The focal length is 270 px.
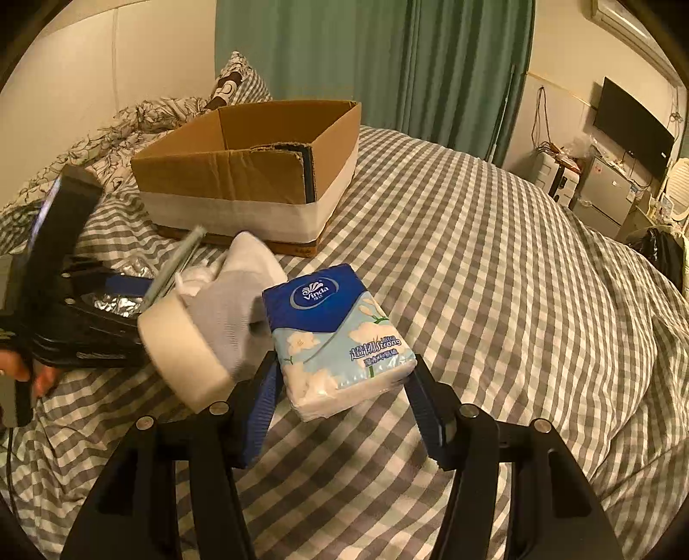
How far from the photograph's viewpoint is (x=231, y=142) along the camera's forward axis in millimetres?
340

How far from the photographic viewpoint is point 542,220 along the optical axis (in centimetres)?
30.2

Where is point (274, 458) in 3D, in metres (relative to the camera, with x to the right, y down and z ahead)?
(-0.040, 0.096, 0.125)

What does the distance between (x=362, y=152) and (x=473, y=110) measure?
1.804 meters

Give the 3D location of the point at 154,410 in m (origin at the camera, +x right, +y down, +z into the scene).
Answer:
(-0.140, 0.089, 0.144)

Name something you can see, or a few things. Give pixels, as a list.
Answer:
- wall TV [633, 125]

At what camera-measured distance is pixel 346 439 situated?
0.134 m

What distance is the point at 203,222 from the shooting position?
0.231m

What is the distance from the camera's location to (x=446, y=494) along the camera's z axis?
10.2cm

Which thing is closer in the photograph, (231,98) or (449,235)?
(449,235)

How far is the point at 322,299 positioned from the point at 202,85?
2.851 feet

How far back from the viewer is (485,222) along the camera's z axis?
28.0 cm

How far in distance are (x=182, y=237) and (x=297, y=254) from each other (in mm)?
142

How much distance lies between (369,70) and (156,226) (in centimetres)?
163.5

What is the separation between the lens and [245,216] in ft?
0.707

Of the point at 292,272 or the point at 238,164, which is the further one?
the point at 292,272

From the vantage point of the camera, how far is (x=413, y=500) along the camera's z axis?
10.1cm

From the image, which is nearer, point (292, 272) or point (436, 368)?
point (436, 368)
